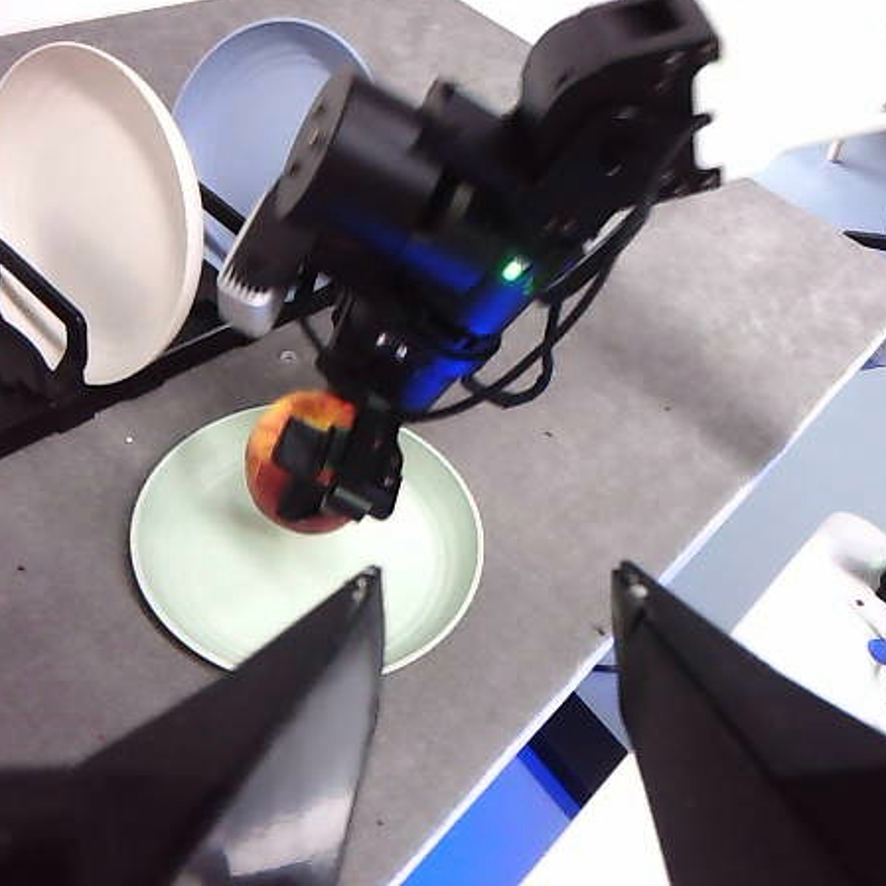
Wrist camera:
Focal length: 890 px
Input: Which half of the picture (left or right) would you mask so that the part of the green plate at (x=212, y=561) stays visible?
Output: right
Input: Which border of the frame, right or left, lies furthest from the green plate at (x=212, y=561)?
Output: right
